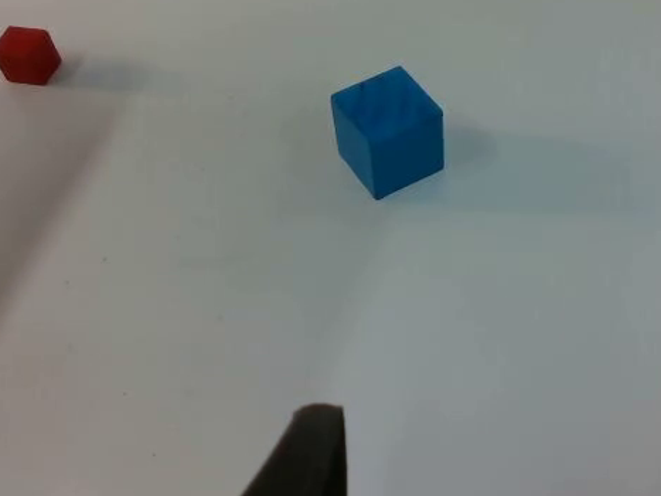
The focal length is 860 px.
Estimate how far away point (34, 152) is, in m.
0.555
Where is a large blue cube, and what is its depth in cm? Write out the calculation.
Location: (388, 122)
Edge pixels: (366, 80), (414, 181)
Size in pixels = √((414 - 366)² + (181 - 80)²) = 112 px
Real size ≈ 6.6 cm
Depth = focal length × real size / size in pixels = 860 × 6.6 / 112 = 50.7 cm
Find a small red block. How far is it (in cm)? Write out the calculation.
Location: (26, 54)
Edge pixels: (27, 29), (27, 84)
Size in pixels = 84 - 29 = 55 px
Real size ≈ 3.7 cm
Depth = focal length × real size / size in pixels = 860 × 3.7 / 55 = 57.9 cm
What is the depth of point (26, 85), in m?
0.596
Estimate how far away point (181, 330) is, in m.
0.458
